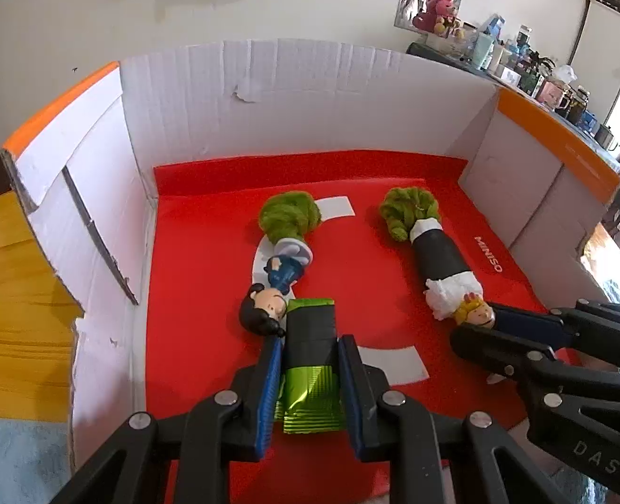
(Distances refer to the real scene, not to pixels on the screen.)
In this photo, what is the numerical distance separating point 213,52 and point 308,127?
0.08m

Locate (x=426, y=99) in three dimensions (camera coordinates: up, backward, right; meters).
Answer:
(0.113, -0.180, 0.085)

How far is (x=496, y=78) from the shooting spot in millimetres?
762

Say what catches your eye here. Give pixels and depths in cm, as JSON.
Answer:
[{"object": "cardboard box", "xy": [309, 99], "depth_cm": 16.7}, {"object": "green-and-black packet", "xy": [311, 359], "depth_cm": 10.8}]

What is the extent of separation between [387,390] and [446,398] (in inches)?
2.43

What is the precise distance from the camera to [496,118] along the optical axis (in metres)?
0.19

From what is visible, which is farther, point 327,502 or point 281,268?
point 281,268

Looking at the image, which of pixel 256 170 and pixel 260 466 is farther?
pixel 256 170

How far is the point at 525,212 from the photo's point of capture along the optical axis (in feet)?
0.58

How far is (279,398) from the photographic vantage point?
4.08 inches

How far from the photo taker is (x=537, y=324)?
0.11m

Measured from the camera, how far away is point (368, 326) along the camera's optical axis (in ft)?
0.47

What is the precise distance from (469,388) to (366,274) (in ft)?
0.29

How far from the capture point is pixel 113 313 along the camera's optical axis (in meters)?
0.11

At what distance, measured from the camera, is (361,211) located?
202mm

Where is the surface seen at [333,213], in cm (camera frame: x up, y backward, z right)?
(2.6, -19.7, 1.6)

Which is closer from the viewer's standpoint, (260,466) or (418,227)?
(260,466)

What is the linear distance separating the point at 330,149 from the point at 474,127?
127 millimetres
